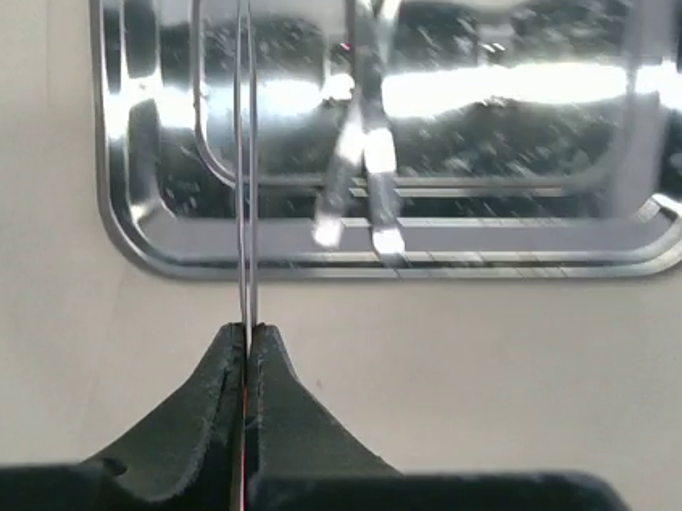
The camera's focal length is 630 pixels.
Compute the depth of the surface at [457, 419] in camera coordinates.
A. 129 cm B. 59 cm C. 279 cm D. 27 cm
D

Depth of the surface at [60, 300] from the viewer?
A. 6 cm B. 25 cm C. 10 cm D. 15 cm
B

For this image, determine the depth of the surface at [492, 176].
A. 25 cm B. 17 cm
A

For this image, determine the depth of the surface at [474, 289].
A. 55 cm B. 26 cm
B

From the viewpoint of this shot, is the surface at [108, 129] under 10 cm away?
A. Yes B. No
B

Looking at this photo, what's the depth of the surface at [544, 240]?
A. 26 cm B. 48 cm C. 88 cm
A

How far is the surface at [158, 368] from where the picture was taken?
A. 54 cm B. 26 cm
B

